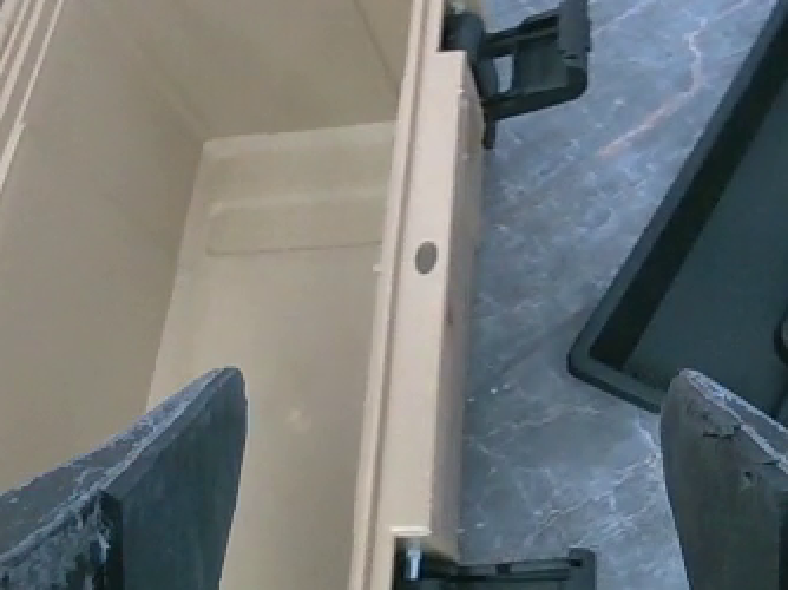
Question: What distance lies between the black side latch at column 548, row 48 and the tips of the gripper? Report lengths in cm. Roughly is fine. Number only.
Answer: 31

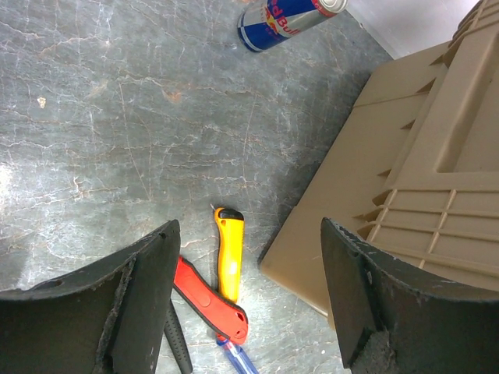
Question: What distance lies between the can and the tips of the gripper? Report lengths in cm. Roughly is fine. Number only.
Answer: 27

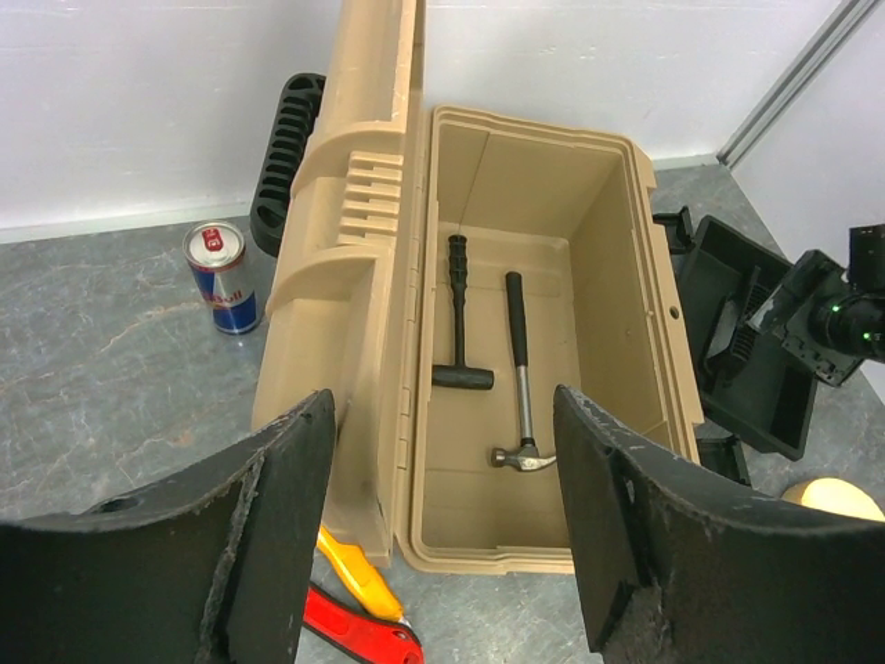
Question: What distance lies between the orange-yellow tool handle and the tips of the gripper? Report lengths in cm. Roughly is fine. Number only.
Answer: 39

